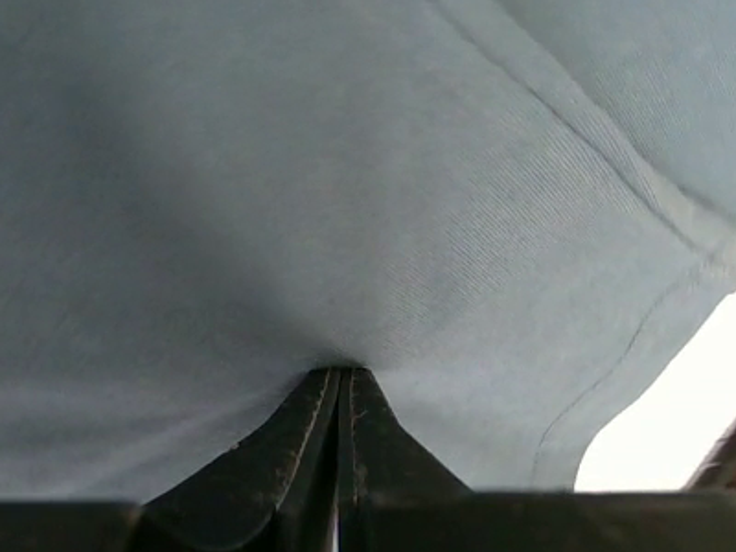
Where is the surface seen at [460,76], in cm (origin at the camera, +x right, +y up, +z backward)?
(1.6, 3.3, -12.1)

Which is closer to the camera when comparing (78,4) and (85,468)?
(78,4)

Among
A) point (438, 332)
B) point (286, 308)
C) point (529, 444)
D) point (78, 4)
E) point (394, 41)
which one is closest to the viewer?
point (78, 4)

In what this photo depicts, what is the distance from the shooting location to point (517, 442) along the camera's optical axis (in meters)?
0.21

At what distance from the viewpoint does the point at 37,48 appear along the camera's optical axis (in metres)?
0.09

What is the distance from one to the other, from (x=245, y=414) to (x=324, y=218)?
0.05 metres

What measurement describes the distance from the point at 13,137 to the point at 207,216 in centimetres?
3.0

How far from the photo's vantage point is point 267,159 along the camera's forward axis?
0.11 meters

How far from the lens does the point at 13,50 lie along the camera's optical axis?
3.62 inches

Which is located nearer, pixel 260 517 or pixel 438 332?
pixel 260 517

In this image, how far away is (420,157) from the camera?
12.7cm

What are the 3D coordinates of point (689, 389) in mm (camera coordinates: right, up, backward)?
(107, -38, -237)

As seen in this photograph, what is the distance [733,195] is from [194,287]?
0.13m

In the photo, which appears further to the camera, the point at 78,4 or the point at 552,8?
the point at 552,8

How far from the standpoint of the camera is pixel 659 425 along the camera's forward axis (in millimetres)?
245

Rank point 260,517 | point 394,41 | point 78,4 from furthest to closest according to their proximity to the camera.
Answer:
point 394,41 → point 78,4 → point 260,517

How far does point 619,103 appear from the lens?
0.462ft

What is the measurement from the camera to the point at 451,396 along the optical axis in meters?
0.17

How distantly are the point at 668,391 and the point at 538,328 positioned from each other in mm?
86

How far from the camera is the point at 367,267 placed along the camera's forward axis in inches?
5.34

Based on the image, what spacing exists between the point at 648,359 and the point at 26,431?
167 mm

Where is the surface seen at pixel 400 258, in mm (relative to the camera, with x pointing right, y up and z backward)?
(6, 3, -137)

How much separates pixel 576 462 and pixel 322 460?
0.17m
